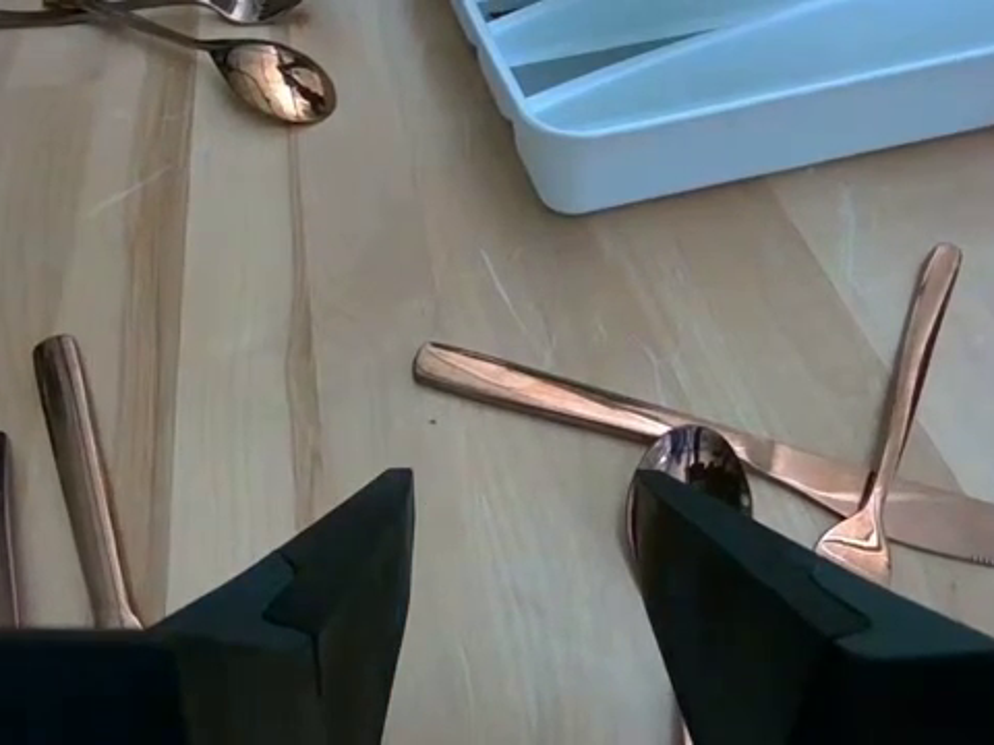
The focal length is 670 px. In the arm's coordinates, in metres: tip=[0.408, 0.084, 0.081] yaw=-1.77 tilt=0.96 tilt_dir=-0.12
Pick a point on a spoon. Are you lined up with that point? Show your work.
Spoon: at (690, 460)
Where the gripper would land if it went straight down: (539, 626)
Offset right in the picture ≈ 0.044 m
Offset up in the picture ≈ 0.039 m
Picture right, in the arm's axes = (cos(yaw), sin(yaw)) = (cos(-1.77), sin(-1.77)) = (-0.198, -0.980)
Picture up, in the arm's axes = (-sin(yaw), cos(yaw)) = (0.980, -0.198)
Move = offset right × picture right + offset up × picture up = 0.044 × (-0.198, -0.980) + 0.039 × (0.980, -0.198) = (0.030, -0.051) m
Target = tip + move = (0.408, 0.084) + (0.030, -0.051) = (0.438, 0.033) m
Length of the move = √(0.030² + (-0.051)²) = 0.059 m
Lined up (within 0.02 m)? 0.059 ≥ 0.02, so no
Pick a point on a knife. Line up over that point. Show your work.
Knife: at (553, 394)
Where the gripper would land if it went straight down: (539, 626)
Offset right in the picture ≈ 0.009 m
Offset up in the picture ≈ 0.072 m
Picture right, in the arm's axes = (cos(yaw), sin(yaw)) = (cos(-1.77), sin(-1.77)) = (-0.198, -0.980)
Picture up, in the arm's axes = (-sin(yaw), cos(yaw)) = (0.980, -0.198)
Move = offset right × picture right + offset up × picture up = 0.009 × (-0.198, -0.980) + 0.072 × (0.980, -0.198) = (0.069, -0.023) m
Target = tip + move = (0.408, 0.084) + (0.069, -0.023) = (0.477, 0.061) m
Length of the move = √(0.069² + (-0.023)²) = 0.073 m
Lined up already (within 0.02 m)? 0.073 ≥ 0.02, so no
